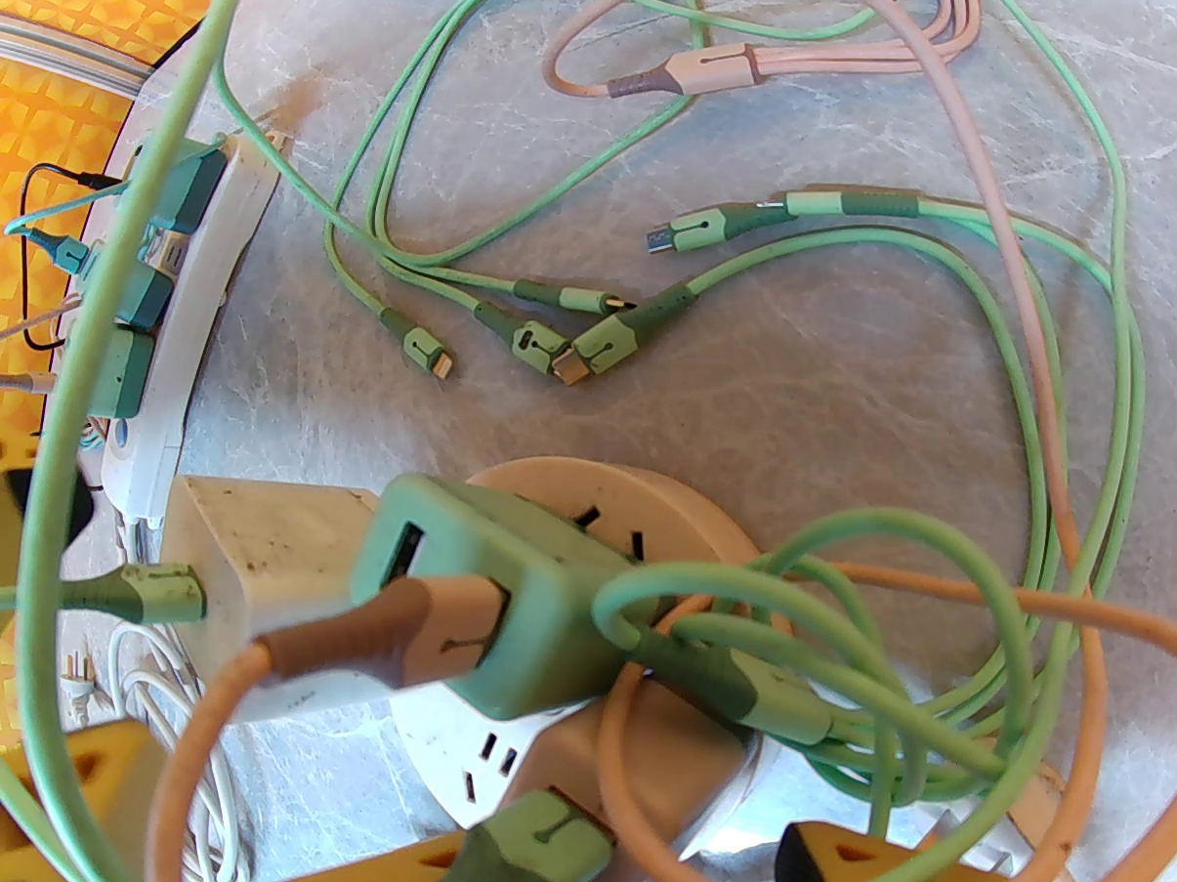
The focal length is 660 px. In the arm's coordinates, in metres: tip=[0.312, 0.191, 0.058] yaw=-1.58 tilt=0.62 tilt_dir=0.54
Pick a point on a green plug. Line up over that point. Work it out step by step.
Green plug: at (554, 622)
Spot straight below the gripper: (641, 830)
Gap right in the picture ≈ -0.009 m
Gap up in the picture ≈ 0.033 m
Picture right, in the arm's axes = (cos(yaw), sin(yaw)) = (cos(-1.58), sin(-1.58)) = (-0.009, -1.000)
Picture up, in the arm's axes = (-sin(yaw), cos(yaw)) = (1.000, -0.009)
Move = gap right × picture right + gap up × picture up = -0.009 × (-0.009, -1.000) + 0.033 × (1.000, -0.009) = (0.033, 0.009) m
New position = tip + move = (0.312, 0.191) + (0.033, 0.009) = (0.345, 0.200) m
Length of the move = √(0.033² + 0.009²) = 0.034 m
Lined up already (within 0.02 m)? 0.034 ≥ 0.02, so no
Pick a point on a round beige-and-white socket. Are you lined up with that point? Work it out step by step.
Round beige-and-white socket: at (627, 502)
Spot straight below the gripper: (641, 830)
Gap right in the picture ≈ -0.017 m
Gap up in the picture ≈ 0.052 m
Picture right, in the arm's axes = (cos(yaw), sin(yaw)) = (cos(-1.58), sin(-1.58)) = (-0.009, -1.000)
Picture up, in the arm's axes = (-sin(yaw), cos(yaw)) = (1.000, -0.009)
Move = gap right × picture right + gap up × picture up = -0.017 × (-0.009, -1.000) + 0.052 × (1.000, -0.009) = (0.052, 0.017) m
New position = tip + move = (0.312, 0.191) + (0.052, 0.017) = (0.364, 0.208) m
Length of the move = √(0.052² + 0.017²) = 0.055 m
Lined up (within 0.02 m)? 0.055 ≥ 0.02, so no
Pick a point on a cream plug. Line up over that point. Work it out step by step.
Cream plug: at (264, 568)
Spot straight below the gripper: (641, 830)
Gap right in the picture ≈ -0.064 m
Gap up in the picture ≈ 0.039 m
Picture right, in the arm's axes = (cos(yaw), sin(yaw)) = (cos(-1.58), sin(-1.58)) = (-0.009, -1.000)
Picture up, in the arm's axes = (-sin(yaw), cos(yaw)) = (1.000, -0.009)
Move = gap right × picture right + gap up × picture up = -0.064 × (-0.009, -1.000) + 0.039 × (1.000, -0.009) = (0.040, 0.064) m
New position = tip + move = (0.312, 0.191) + (0.040, 0.064) = (0.352, 0.255) m
Length of the move = √(0.040² + 0.064²) = 0.075 m
Lined up already (within 0.02 m)? 0.075 ≥ 0.02, so no
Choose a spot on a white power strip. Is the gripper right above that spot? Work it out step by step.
White power strip: at (185, 359)
Spot straight below the gripper: (641, 830)
Gap right in the picture ≈ -0.246 m
Gap up in the picture ≈ 0.126 m
Picture right, in the arm's axes = (cos(yaw), sin(yaw)) = (cos(-1.58), sin(-1.58)) = (-0.009, -1.000)
Picture up, in the arm's axes = (-sin(yaw), cos(yaw)) = (1.000, -0.009)
Move = gap right × picture right + gap up × picture up = -0.246 × (-0.009, -1.000) + 0.126 × (1.000, -0.009) = (0.128, 0.245) m
New position = tip + move = (0.312, 0.191) + (0.128, 0.245) = (0.440, 0.436) m
Length of the move = √(0.128² + 0.245²) = 0.276 m
Lined up (within 0.02 m)? 0.276 ≥ 0.02, so no
